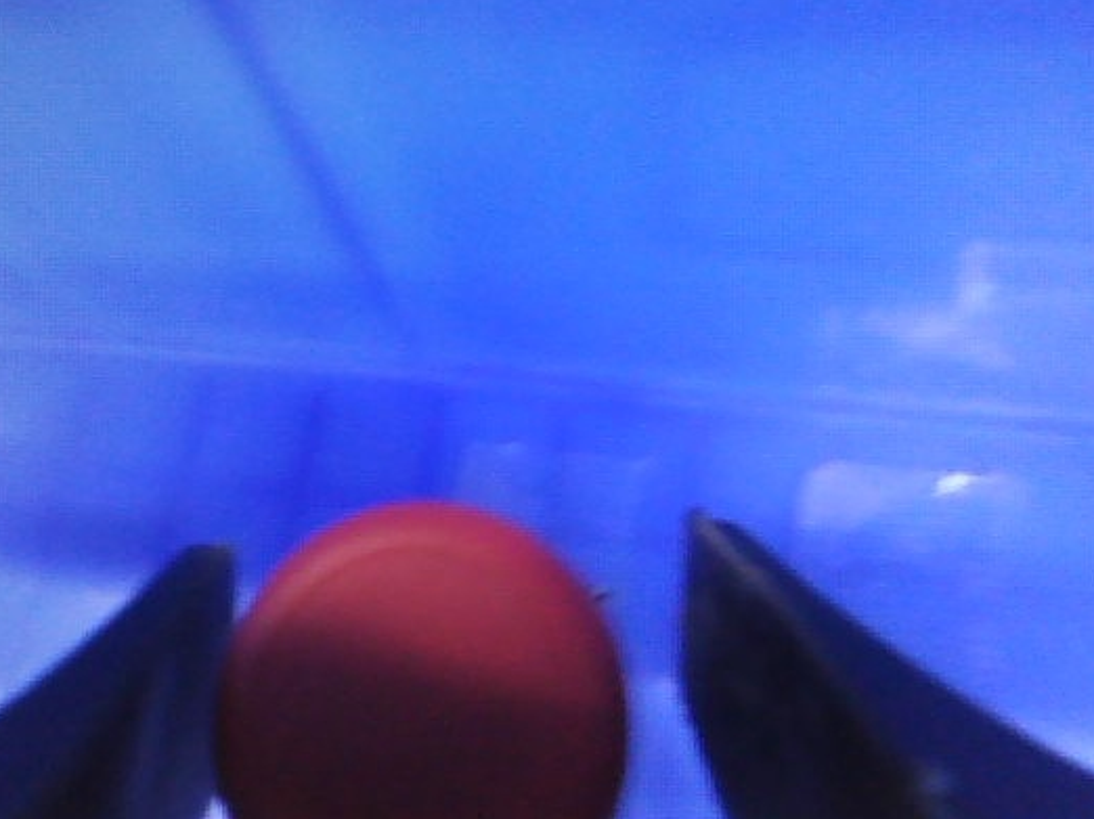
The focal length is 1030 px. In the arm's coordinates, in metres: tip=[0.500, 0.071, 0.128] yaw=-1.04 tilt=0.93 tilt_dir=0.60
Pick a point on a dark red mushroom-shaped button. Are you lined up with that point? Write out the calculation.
Dark red mushroom-shaped button: at (424, 696)
Where the gripper would land if it went straight down: (464, 611)
Error right in the image ≈ -0.003 m
Error up in the image ≈ -0.013 m
Image right, in the arm's axes = (cos(yaw), sin(yaw)) = (cos(-1.04), sin(-1.04)) = (0.506, -0.862)
Image up, in the arm's axes = (-sin(yaw), cos(yaw)) = (0.862, 0.506)
Move = error right * image right + error up * image up = -0.003 * (0.506, -0.862) + (-0.013) * (0.862, 0.506) = (-0.013, -0.004) m
Goal = tip + move = (0.500, 0.071) + (-0.013, -0.004) = (0.487, 0.067) m
Length of the move = sqrt((-0.013)^2 + (-0.004)^2) = 0.014 m
Lined up (within 0.02 m)? 0.014 < 0.02, so yes
